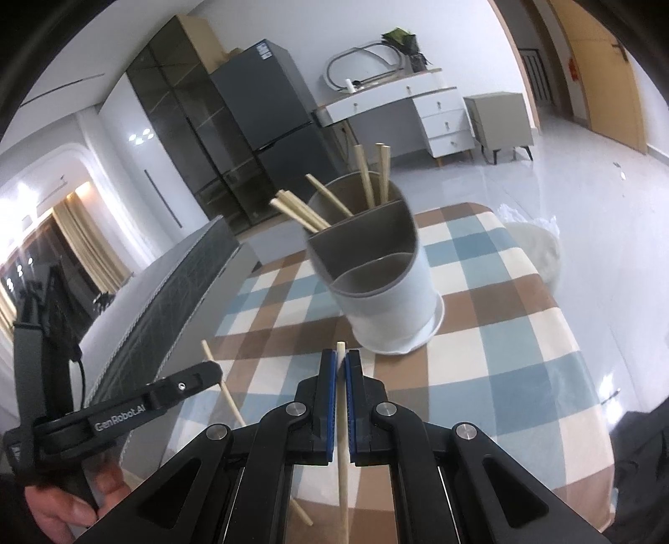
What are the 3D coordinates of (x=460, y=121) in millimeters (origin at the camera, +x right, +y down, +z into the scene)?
(833, -1179, 1368)

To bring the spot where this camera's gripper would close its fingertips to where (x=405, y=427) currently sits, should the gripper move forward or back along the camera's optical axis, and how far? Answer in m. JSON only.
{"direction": "back", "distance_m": 0.059}

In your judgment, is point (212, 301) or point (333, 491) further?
point (212, 301)

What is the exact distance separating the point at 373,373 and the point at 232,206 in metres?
2.233

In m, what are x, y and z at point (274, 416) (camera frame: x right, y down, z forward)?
(-0.022, 0.042, 0.076)

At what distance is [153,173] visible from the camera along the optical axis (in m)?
1.870

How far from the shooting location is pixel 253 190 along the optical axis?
196.6cm

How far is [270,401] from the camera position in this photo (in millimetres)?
310

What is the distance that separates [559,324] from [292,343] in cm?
36.3

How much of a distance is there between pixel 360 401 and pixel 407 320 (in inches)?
6.85

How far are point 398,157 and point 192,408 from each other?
2.300 metres

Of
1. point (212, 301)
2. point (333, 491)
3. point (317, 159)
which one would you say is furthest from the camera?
point (317, 159)

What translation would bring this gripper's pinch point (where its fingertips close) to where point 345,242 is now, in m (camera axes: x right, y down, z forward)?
(0.003, -0.087, 0.136)

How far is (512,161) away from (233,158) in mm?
2112

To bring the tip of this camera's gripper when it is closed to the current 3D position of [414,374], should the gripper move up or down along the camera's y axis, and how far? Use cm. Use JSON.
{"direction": "down", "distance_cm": 5.3}

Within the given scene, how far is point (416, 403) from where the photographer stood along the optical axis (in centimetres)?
23.3

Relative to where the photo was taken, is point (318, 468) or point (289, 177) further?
point (289, 177)

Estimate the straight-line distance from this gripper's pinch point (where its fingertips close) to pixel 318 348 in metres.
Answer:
0.229

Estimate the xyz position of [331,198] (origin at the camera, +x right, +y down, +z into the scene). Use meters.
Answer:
(-0.011, -0.102, 0.271)

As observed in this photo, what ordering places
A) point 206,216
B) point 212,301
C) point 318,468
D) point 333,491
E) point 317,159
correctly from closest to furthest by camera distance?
point 333,491
point 318,468
point 212,301
point 317,159
point 206,216

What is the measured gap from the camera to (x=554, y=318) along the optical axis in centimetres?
21.8

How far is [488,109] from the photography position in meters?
1.103

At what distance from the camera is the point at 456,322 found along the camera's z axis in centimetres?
28.3

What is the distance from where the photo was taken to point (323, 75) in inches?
62.38

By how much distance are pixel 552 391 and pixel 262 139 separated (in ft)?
6.486

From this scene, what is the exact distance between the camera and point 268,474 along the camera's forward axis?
52 millimetres

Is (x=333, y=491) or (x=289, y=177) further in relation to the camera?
(x=289, y=177)
